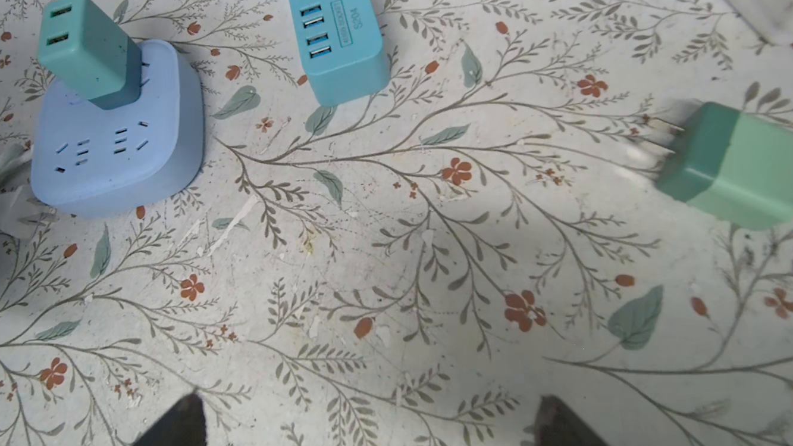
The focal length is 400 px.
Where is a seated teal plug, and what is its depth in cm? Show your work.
Position in the image: (87, 50)
Endpoints: (64, 83), (116, 24)
Span in the image = √((116 - 64)² + (83 - 24)²) = 79 px
Physical span ≈ 4.3 cm
Depth = focal length · physical span / span in the image = 400 · 4.3 / 79 = 21.8 cm
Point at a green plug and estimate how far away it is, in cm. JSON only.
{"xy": [737, 169], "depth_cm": 17.5}
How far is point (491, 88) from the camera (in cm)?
24.0
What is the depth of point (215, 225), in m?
0.240
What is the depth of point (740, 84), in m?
0.214
